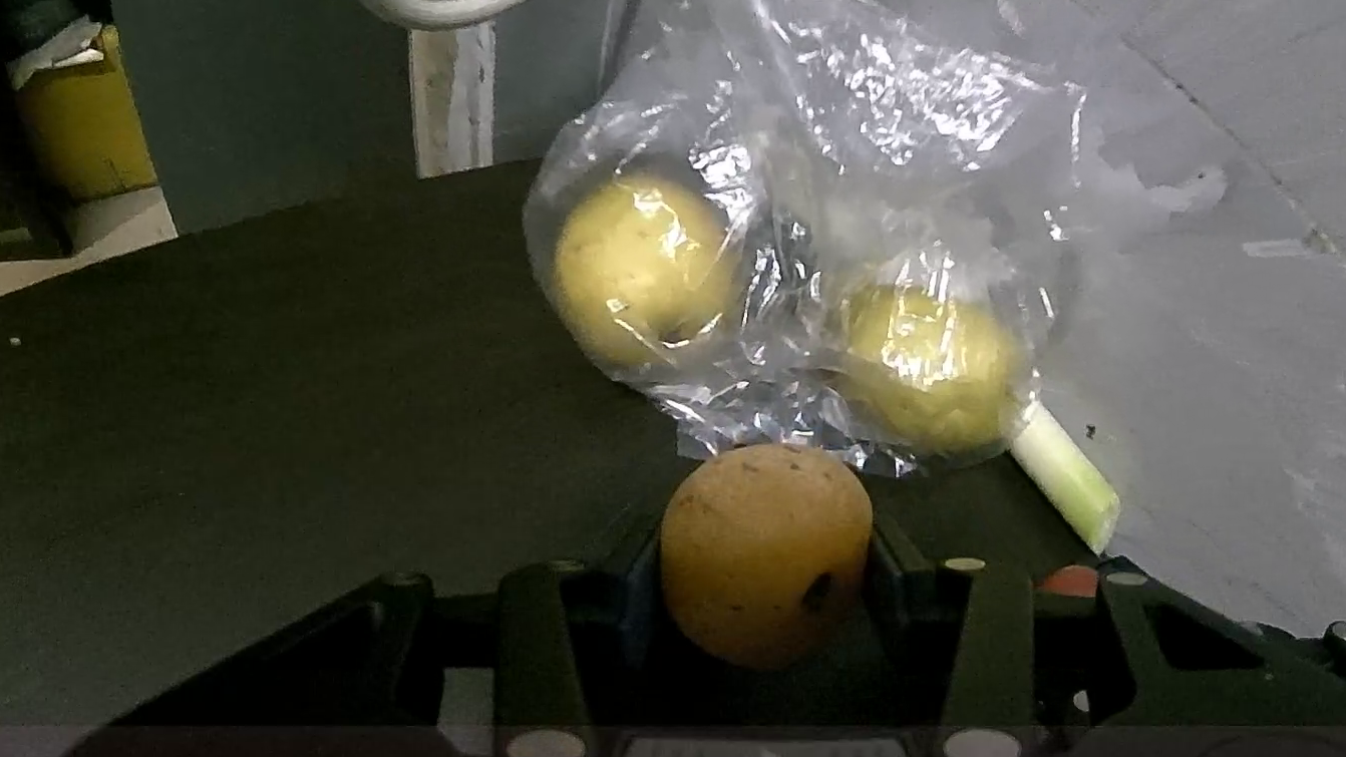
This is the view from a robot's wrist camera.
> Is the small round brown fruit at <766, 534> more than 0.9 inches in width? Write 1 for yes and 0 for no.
1
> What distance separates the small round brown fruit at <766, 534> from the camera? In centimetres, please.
It's roughly 13.1 centimetres from the lens.
